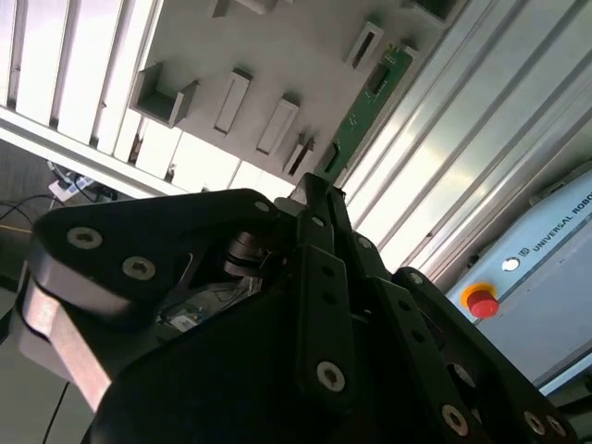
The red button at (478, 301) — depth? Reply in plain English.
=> The red button at (478, 301) has a depth from the camera of 0.376m.
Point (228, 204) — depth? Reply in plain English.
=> Point (228, 204) has a depth from the camera of 0.109m.
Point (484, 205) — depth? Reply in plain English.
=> Point (484, 205) has a depth from the camera of 0.382m.
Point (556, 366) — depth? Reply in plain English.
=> Point (556, 366) has a depth from the camera of 0.461m.
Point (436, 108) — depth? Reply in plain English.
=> Point (436, 108) has a depth from the camera of 0.332m.
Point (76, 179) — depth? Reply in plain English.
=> Point (76, 179) has a depth from the camera of 1.285m.
